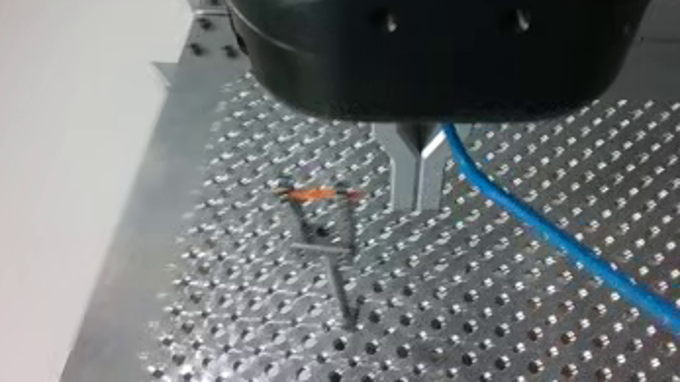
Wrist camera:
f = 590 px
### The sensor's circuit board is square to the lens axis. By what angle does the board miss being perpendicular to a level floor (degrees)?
59°

